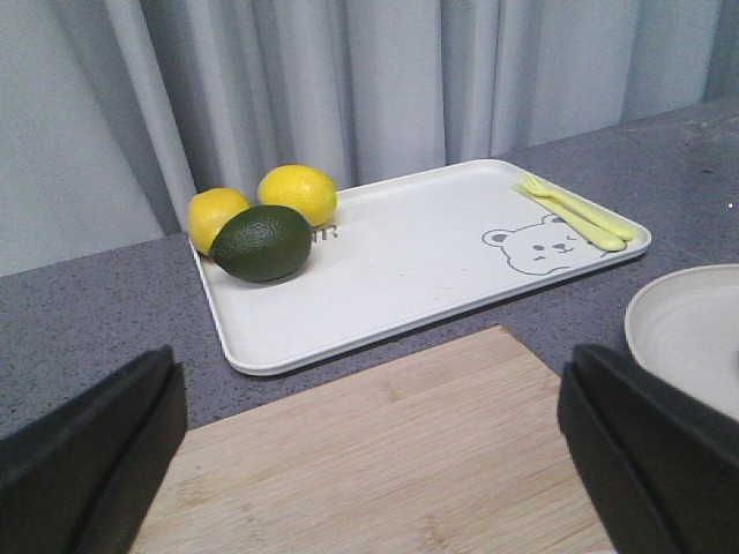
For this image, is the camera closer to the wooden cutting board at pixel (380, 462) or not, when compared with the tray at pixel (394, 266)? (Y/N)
Y
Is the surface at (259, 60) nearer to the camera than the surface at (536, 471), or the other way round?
the surface at (536, 471)
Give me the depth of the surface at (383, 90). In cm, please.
~65.8 cm
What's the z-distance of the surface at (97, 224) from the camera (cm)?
~57.2 cm
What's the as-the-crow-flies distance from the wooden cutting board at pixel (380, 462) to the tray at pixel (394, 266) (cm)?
~22.6 cm
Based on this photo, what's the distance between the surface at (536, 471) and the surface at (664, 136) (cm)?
~61.4 cm
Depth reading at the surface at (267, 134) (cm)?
~65.7 cm
